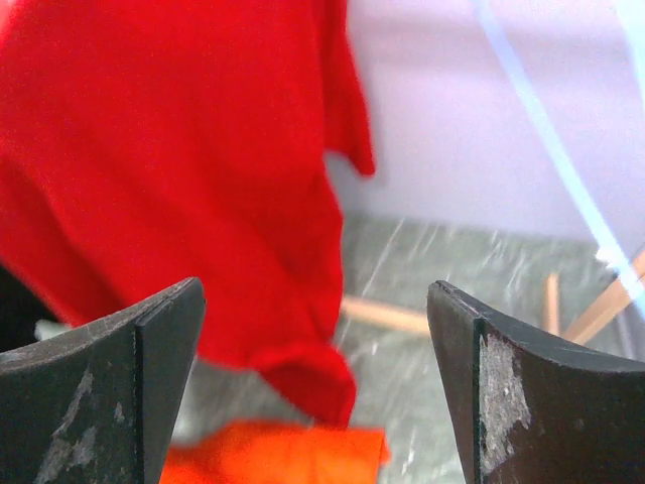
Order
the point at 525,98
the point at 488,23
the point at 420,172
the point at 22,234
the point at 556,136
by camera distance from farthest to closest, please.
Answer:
the point at 420,172
the point at 556,136
the point at 525,98
the point at 488,23
the point at 22,234

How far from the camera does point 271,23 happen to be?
346 mm

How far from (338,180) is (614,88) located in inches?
15.91

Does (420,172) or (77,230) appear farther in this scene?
(420,172)

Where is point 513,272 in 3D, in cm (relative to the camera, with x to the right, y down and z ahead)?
(30.0, 5.5, 64.5)

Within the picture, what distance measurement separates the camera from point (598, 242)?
66.5 centimetres

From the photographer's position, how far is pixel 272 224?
1.761 ft

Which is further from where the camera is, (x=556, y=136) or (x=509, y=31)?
(x=556, y=136)

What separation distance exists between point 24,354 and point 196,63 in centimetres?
27.3

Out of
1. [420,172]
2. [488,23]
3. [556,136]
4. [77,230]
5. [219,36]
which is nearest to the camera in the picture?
[77,230]

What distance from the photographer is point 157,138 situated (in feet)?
0.973

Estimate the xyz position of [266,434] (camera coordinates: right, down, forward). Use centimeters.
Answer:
(-7.5, 22.9, 46.3)

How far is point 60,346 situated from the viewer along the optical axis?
3.12 inches

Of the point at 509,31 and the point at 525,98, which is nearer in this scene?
the point at 509,31

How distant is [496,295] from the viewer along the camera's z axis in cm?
62.3

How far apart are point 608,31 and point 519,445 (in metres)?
0.497

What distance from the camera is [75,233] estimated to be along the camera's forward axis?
0.832 ft

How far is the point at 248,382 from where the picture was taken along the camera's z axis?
1.853ft

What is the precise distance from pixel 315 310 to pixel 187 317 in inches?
17.79

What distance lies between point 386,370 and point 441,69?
409 millimetres

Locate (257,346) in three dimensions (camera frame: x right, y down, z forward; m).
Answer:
(-0.085, 0.126, 0.466)

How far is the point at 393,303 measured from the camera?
62.7 centimetres
